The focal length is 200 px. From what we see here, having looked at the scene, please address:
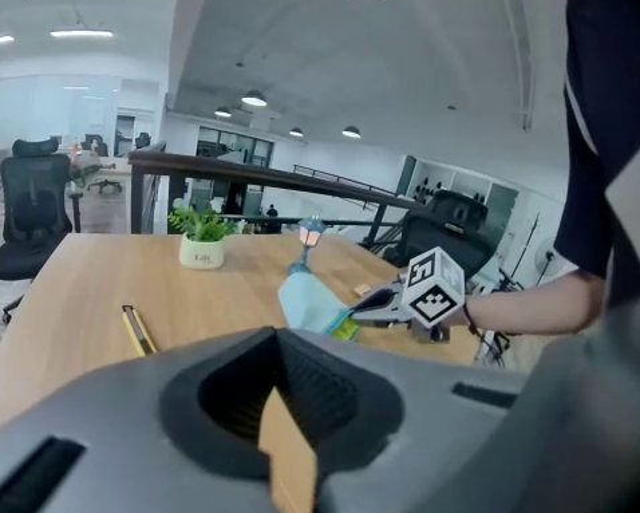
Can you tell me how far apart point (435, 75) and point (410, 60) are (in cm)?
63.9

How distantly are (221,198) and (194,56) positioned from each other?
5.473 metres

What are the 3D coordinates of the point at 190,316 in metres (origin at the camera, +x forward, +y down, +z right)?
(0.340, 0.127, -0.245)

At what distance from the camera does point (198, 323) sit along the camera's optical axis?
0.335m

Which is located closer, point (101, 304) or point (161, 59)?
point (101, 304)

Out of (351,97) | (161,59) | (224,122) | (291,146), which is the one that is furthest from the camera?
(291,146)

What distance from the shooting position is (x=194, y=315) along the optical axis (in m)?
0.347

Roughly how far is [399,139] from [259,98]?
4.049 meters

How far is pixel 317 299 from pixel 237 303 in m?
0.178

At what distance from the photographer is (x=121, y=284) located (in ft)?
1.017

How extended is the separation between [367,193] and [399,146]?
5.118 m

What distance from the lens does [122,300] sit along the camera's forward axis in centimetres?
28.4

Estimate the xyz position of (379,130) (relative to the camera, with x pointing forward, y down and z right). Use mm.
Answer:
(5353, -3652, 1921)

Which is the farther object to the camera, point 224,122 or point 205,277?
point 224,122

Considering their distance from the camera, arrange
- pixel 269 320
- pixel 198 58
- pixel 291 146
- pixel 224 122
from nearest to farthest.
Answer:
pixel 269 320 < pixel 198 58 < pixel 224 122 < pixel 291 146

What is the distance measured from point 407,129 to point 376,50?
8.876 feet

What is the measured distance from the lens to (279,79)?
4.072 metres

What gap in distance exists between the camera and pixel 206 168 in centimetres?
62.1

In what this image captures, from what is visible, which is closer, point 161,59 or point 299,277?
point 299,277

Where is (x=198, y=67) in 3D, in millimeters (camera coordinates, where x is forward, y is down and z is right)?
(3249, -4938, -2950)

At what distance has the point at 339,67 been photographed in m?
3.299

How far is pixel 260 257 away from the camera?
2.092 ft

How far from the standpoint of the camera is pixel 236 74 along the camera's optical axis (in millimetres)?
3767
